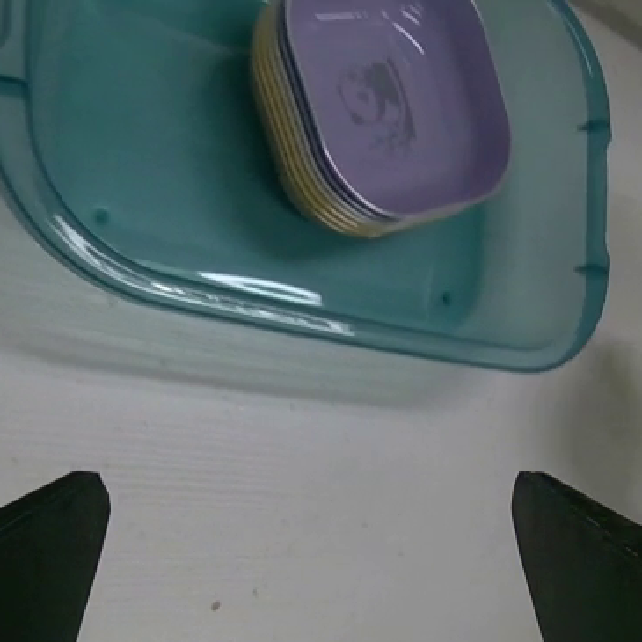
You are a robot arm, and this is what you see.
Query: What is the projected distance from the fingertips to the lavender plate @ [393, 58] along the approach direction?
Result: ~13.1 inches
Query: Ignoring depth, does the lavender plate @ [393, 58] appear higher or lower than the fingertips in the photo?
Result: higher
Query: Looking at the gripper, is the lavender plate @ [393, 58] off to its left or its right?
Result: right
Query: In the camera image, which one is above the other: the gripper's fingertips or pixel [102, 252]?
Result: pixel [102, 252]
